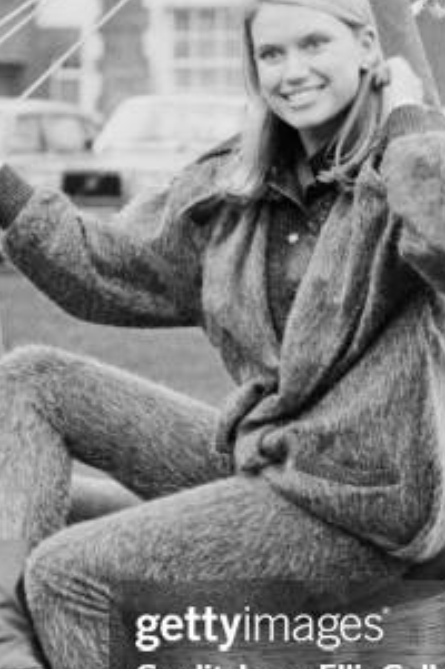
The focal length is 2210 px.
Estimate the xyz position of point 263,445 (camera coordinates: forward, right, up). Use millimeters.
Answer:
(2921, 54, -147)

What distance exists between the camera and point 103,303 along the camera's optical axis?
130 inches

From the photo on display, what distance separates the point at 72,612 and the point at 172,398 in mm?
560

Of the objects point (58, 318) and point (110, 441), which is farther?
point (58, 318)

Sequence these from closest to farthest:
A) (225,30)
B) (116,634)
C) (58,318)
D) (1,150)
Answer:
(116,634), (58,318), (1,150), (225,30)

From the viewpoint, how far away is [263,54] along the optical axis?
2978 mm

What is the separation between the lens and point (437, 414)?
282cm

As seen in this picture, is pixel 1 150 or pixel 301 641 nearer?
pixel 301 641

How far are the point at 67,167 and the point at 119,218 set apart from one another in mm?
15058

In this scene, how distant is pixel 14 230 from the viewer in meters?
3.23

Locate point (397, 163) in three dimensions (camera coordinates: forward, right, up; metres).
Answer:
(2.77, 0.22, 0.21)

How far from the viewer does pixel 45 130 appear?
18937mm

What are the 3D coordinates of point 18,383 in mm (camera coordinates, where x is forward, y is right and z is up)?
(3087, -284, -68)

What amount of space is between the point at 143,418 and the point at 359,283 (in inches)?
20.0

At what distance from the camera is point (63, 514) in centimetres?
302

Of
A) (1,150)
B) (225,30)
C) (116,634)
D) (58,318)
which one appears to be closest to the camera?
(116,634)

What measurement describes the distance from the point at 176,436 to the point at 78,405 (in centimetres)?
20

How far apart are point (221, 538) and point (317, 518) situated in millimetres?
127

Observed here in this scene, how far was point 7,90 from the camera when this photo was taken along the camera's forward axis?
3303cm

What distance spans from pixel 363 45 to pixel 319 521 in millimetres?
638

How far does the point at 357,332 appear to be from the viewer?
285cm

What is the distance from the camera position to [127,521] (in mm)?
2873
